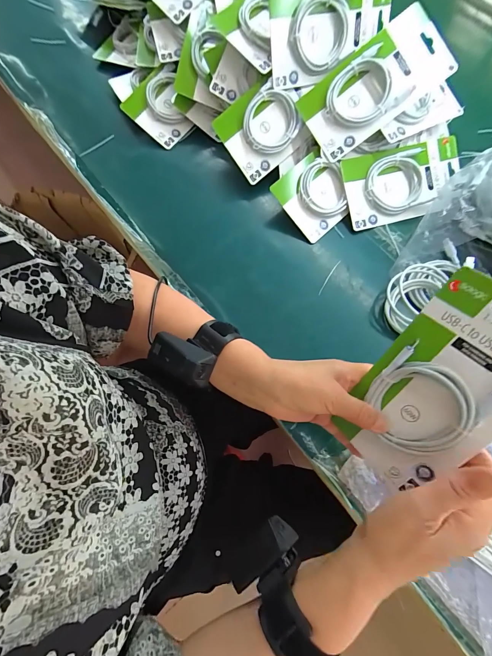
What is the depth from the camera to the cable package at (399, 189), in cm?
44.2
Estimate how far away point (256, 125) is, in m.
0.428
